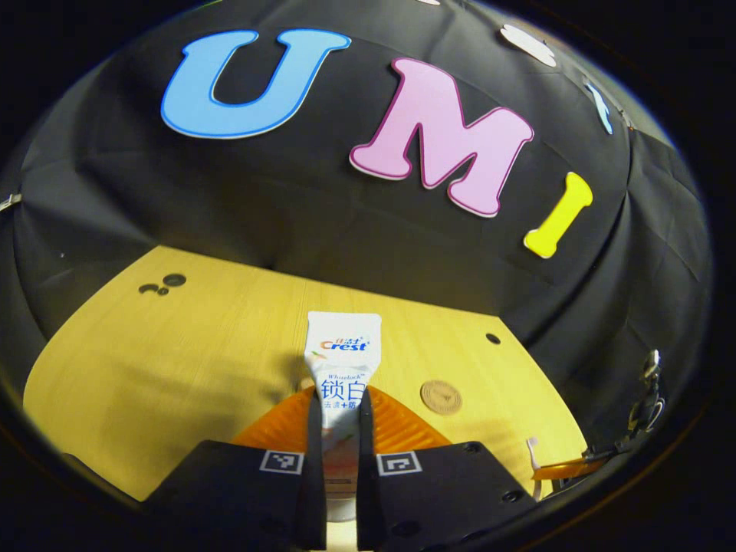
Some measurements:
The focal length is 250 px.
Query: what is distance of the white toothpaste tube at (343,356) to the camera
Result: Around 13.8 cm
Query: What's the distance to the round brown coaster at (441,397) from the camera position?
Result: Around 38.2 cm
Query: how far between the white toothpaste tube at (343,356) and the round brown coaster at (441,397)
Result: Around 34.7 cm
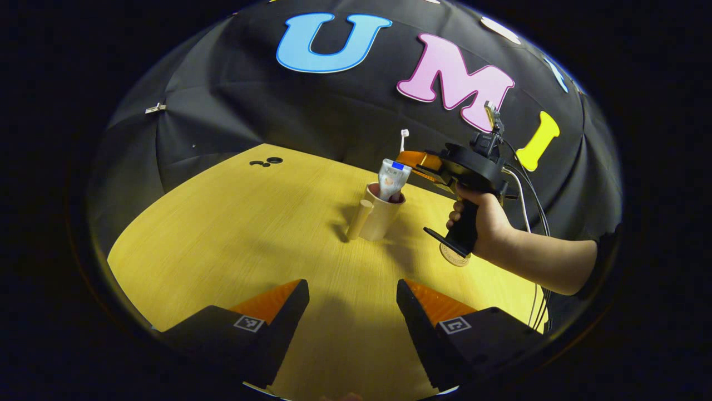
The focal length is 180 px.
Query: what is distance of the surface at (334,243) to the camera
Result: Around 31.3 cm
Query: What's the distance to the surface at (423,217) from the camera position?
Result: Around 47.5 cm
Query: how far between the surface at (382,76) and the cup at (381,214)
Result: Around 42.4 cm
